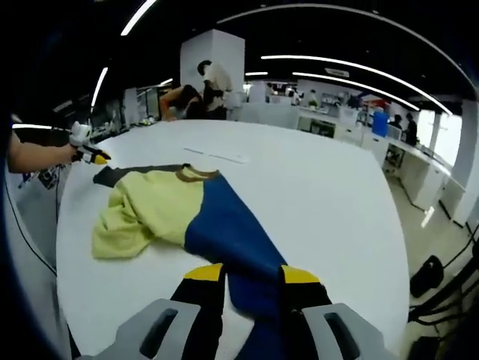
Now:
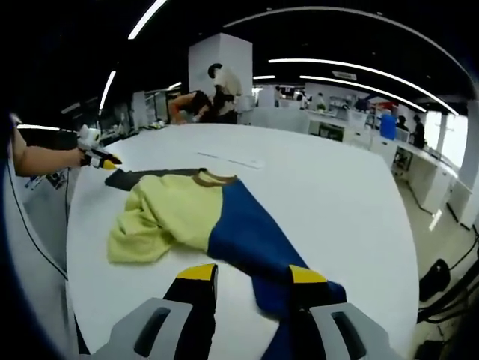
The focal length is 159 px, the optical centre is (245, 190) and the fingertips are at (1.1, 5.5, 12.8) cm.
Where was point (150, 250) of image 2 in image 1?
[130, 245]
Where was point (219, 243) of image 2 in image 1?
[196, 238]
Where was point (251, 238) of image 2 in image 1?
[228, 234]
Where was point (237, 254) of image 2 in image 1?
[215, 250]
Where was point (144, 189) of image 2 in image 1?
[127, 185]
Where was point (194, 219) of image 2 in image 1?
[173, 214]
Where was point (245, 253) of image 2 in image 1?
[223, 250]
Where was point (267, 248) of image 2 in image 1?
[247, 245]
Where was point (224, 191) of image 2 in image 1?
[206, 186]
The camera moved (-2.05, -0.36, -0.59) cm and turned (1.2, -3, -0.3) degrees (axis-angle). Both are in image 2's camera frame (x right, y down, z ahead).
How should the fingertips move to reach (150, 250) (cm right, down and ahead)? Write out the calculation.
In image 1: (130, 245)
Lens distortion: too large to triangulate
Depth by eye ≈ 20.3 cm
Right of the camera ≈ -14.9 cm
Down from the camera ≈ 9.3 cm
From the fingertips = (right, down, depth) - fingertips = (-14.9, 9.3, 20.3) - (1.1, 5.5, 12.8) = (-16.0, 3.8, 7.5) cm
Would closing now pinch that exact spot? no
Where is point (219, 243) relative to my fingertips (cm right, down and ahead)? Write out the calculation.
In image 1: (196, 238)
Lens distortion: too large to triangulate
Depth by eye ≈ 20.6 cm
Right of the camera ≈ -3.6 cm
Down from the camera ≈ 7.2 cm
From the fingertips = (right, down, depth) - fingertips = (-3.6, 7.2, 20.6) - (1.1, 5.5, 12.8) = (-4.7, 1.7, 7.8) cm
Would closing now pinch that exact spot? no
